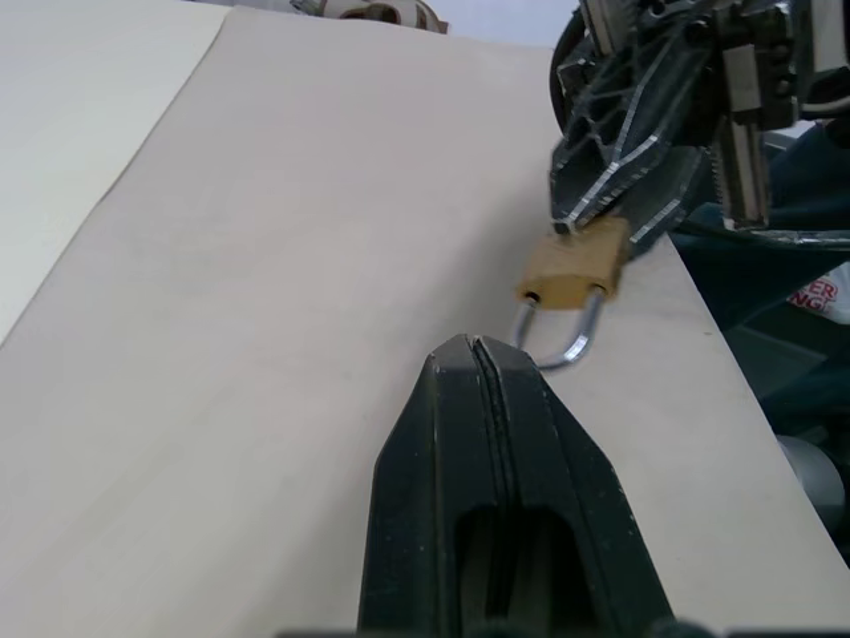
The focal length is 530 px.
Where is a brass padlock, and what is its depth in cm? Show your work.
Location: (574, 269)
Edge pixels: (526, 270), (603, 302)
Apparent span = √((603 − 526)² + (302 − 270)²) = 83 px
Real span ≈ 1.9 cm
Distance from the camera = focal length × real span ÷ apparent span = 530 × 1.9 ÷ 83 = 12.1 cm
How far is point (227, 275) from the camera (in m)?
0.265
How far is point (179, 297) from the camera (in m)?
0.252
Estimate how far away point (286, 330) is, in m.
0.250
